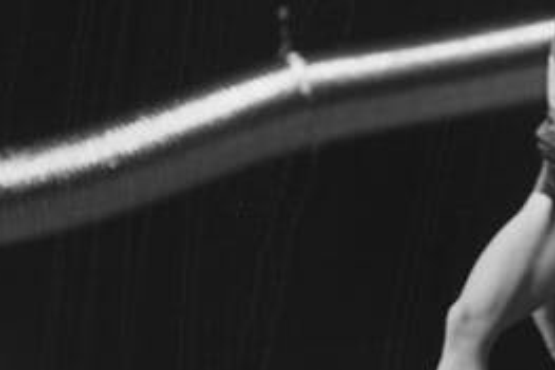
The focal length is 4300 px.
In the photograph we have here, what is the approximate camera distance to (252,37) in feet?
37.3

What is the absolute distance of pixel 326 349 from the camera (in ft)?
37.6

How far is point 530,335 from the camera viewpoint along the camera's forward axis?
442 inches

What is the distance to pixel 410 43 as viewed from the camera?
11.5 metres

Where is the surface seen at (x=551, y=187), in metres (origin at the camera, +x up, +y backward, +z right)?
(-0.01, -10.72, 0.69)

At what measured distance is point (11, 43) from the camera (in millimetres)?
11356

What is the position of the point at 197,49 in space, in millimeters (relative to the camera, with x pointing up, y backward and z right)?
(357, -11381, -212)

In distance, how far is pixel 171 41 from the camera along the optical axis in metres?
11.4

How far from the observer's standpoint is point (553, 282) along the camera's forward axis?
1068cm

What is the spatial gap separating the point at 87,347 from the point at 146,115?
0.64m

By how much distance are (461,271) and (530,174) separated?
1.08ft

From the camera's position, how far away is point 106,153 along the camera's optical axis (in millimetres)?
11417

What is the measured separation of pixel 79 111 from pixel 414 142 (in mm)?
908

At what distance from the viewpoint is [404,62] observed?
11.5m

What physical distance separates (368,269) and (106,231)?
2.32 feet

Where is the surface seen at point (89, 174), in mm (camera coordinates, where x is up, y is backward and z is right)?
(28, -11436, -499)

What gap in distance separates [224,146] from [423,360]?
78 cm

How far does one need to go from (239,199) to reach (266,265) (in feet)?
0.63
